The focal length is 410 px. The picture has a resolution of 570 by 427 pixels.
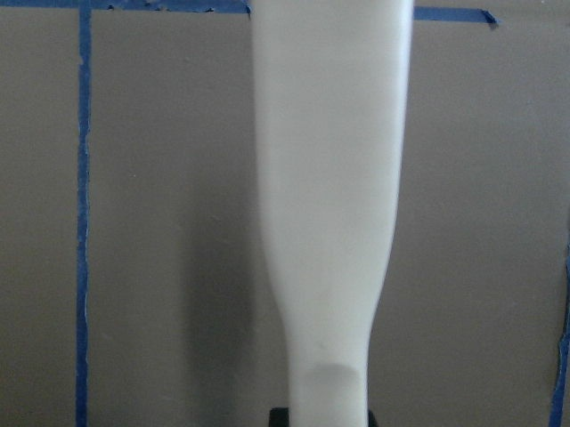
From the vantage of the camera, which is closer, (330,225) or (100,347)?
(330,225)

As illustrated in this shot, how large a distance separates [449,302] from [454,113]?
0.154 metres

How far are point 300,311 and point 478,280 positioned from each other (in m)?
0.239

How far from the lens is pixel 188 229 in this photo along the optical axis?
13.29 inches

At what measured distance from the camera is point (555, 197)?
0.331m

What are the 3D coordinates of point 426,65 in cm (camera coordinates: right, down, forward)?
(11.0, -11.6, 32.4)

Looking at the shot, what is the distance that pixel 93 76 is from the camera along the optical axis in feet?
1.077

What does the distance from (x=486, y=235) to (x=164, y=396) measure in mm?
300

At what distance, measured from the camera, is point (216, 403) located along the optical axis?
34.9cm

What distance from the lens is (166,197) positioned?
13.21 inches

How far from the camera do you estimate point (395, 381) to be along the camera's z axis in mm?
344

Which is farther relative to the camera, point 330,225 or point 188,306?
point 188,306

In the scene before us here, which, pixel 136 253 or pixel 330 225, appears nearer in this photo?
pixel 330 225

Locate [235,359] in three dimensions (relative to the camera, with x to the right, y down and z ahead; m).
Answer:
(-0.042, 0.124, 0.346)

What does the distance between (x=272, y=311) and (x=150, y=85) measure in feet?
0.683

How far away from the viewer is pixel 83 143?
33.3 centimetres

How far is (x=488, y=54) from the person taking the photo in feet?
1.058

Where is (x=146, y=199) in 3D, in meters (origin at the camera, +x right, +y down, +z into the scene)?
(-0.114, -0.010, 0.336)

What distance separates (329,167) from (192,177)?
0.204 meters

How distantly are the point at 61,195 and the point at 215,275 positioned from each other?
0.142 metres

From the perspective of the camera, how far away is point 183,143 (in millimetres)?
332
